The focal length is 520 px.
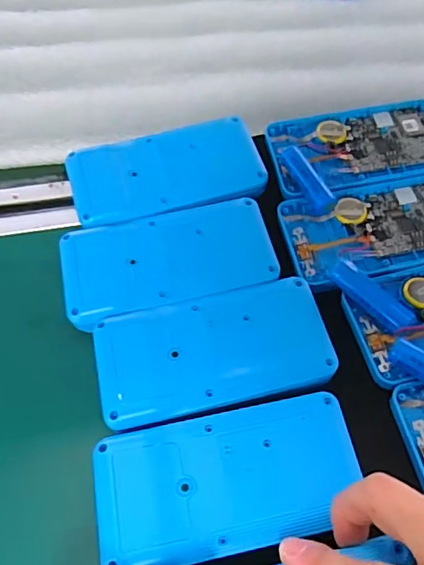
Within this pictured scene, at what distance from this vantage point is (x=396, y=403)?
25.8 centimetres

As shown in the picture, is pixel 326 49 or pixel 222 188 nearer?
pixel 222 188

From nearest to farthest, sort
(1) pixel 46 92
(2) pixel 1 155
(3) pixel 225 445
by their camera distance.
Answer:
(3) pixel 225 445 < (2) pixel 1 155 < (1) pixel 46 92

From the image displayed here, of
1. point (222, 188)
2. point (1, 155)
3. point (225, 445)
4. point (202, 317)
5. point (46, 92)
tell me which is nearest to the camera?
point (225, 445)

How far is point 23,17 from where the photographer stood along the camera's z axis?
45.5 cm

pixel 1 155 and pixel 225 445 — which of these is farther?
pixel 1 155

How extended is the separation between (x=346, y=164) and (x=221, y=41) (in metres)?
0.178

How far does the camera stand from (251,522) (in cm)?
22.9

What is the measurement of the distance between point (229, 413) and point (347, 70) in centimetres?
30.2

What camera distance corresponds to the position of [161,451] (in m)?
0.246

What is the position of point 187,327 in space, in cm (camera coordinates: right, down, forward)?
(-1.3, 2.4, 27.8)

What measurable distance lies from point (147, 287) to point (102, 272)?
2.8cm

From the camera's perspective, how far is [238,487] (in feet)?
0.776

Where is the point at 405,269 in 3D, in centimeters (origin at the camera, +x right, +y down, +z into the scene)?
(11.4, -0.8, 30.0)

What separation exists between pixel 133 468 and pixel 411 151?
0.868ft

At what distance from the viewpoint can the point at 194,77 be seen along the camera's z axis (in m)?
0.410

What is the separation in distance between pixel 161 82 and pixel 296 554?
13.44 inches

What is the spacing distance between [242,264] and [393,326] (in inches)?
3.54

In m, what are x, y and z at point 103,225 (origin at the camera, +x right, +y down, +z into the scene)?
(-0.064, -0.034, 0.313)

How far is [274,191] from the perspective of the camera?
33.7 centimetres

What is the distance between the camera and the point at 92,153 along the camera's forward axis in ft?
1.102

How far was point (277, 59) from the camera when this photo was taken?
42.0cm

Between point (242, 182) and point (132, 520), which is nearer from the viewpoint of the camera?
point (132, 520)
